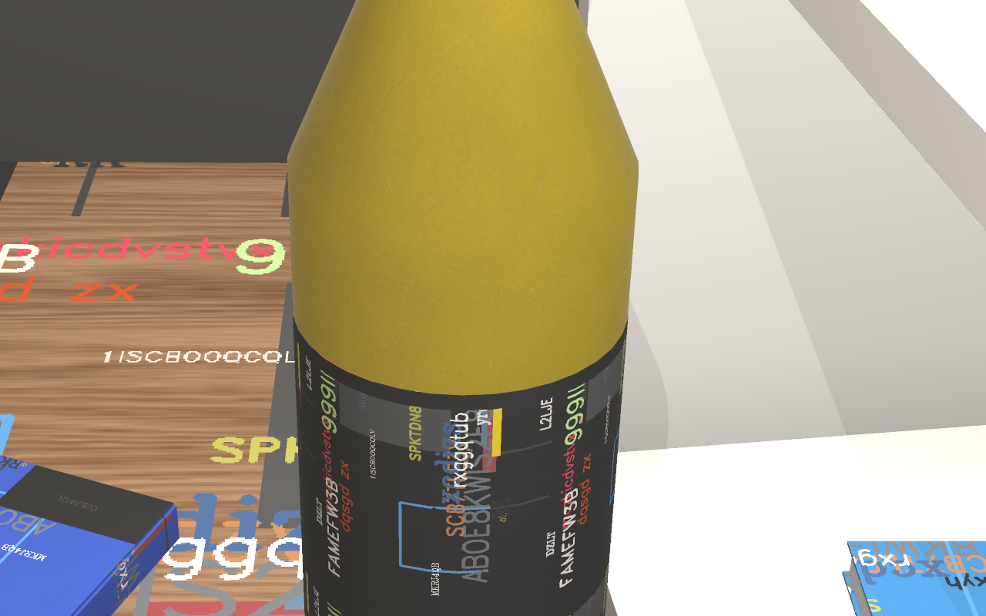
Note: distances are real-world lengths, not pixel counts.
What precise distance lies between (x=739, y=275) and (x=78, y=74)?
52.3cm

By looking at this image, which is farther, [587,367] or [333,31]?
[333,31]

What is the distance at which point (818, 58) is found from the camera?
0.512 meters

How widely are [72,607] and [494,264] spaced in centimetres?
22.3

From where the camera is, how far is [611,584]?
0.517 meters

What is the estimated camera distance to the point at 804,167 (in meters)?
0.531

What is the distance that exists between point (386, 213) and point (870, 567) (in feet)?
0.767

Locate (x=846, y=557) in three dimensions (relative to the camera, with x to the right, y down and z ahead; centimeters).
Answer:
(10.9, 7.7, 53.1)

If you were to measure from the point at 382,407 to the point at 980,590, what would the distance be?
22.3 cm

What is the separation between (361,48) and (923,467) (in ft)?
1.000

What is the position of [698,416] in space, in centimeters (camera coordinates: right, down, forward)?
(6.9, 3.6, 57.4)

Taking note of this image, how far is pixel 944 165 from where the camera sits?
0.844ft

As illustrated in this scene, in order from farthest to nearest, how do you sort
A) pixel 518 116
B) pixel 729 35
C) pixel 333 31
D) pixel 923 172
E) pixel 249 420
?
pixel 333 31 > pixel 249 420 > pixel 923 172 > pixel 729 35 > pixel 518 116

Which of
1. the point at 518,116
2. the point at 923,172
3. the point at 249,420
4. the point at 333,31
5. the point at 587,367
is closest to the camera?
the point at 518,116

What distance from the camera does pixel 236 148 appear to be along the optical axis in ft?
3.212

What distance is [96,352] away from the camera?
645mm

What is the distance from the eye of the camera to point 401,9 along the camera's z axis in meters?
0.336

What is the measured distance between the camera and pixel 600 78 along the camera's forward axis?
356 millimetres

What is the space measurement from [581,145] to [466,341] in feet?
0.151

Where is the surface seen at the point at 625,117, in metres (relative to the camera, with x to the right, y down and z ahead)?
(0.040, -0.057, 0.512)

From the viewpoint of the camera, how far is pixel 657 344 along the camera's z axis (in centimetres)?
55.6

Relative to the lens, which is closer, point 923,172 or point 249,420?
point 923,172

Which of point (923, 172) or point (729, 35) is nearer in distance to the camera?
point (729, 35)
